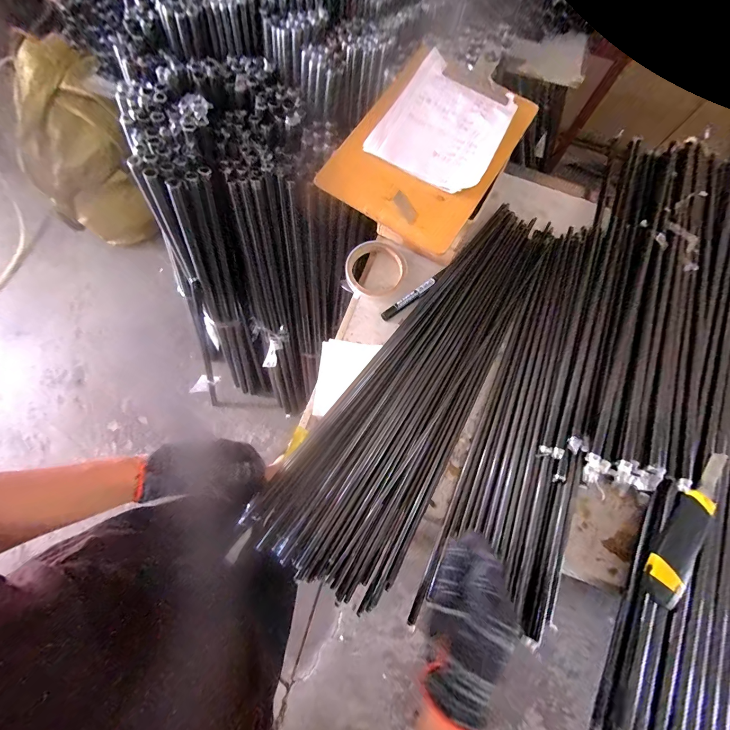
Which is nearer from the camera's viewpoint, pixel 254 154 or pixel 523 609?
pixel 523 609

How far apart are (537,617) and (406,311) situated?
414 millimetres

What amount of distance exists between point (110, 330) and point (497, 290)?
60.60 inches

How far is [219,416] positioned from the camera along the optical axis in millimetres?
1265

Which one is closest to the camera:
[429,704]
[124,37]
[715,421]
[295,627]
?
[429,704]

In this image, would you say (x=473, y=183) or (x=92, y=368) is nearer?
(x=473, y=183)

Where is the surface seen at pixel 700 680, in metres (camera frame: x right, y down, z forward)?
(0.372, 0.350, 0.355)

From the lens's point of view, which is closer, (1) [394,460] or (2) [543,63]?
(1) [394,460]

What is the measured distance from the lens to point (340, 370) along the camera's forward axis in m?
0.459

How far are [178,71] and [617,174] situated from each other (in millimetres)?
820

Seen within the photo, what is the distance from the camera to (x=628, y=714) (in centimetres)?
34.7

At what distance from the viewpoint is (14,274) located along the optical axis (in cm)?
133.4

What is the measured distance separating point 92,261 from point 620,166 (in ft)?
5.785

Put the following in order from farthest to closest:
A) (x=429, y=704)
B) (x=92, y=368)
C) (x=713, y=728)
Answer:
(x=92, y=368) > (x=713, y=728) > (x=429, y=704)

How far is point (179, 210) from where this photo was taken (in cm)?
61.7

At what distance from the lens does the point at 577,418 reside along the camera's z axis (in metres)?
0.415

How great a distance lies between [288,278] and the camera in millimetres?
826

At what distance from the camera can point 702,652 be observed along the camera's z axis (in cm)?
36.1

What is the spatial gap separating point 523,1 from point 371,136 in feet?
1.605

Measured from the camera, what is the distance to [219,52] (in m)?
0.614

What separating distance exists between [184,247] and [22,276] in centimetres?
123.2

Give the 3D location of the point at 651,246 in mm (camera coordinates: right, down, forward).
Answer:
(426, -177, 476)

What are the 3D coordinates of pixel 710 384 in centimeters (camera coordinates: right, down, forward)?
(47.5, 2.7, 44.0)
